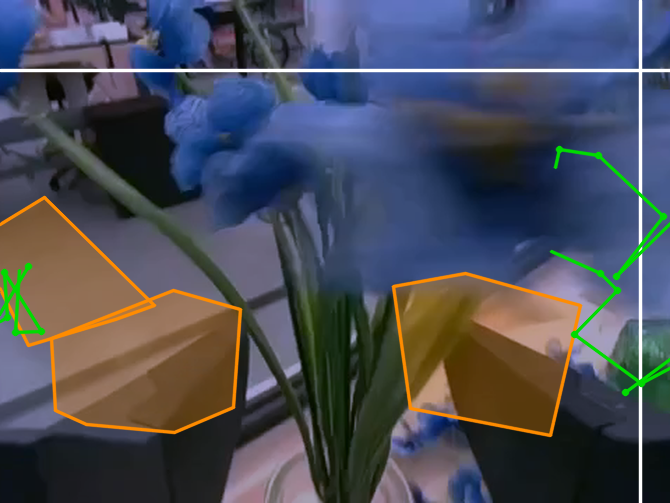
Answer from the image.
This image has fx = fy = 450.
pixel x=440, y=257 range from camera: 0.08 meters.
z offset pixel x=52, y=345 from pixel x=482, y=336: 1.52 meters.
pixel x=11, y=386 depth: 1.44 meters.
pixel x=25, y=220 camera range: 2.47 meters.
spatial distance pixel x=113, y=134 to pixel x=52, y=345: 1.11 meters.
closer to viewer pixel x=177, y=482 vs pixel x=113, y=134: Pixel x=177, y=482.
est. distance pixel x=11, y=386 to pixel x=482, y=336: 1.81 meters.
